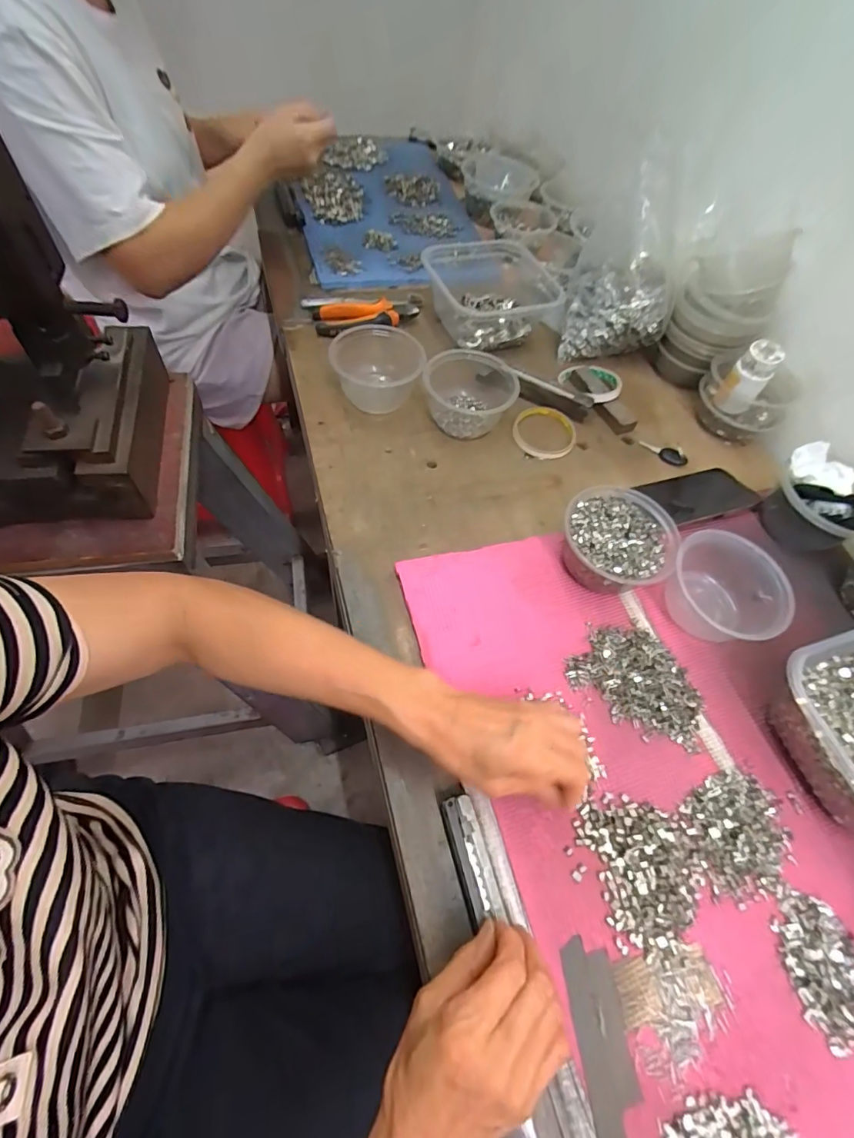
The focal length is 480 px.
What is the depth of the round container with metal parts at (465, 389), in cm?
61.7
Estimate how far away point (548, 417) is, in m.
0.629
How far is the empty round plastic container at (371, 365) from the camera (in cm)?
61.3
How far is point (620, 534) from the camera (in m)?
0.475
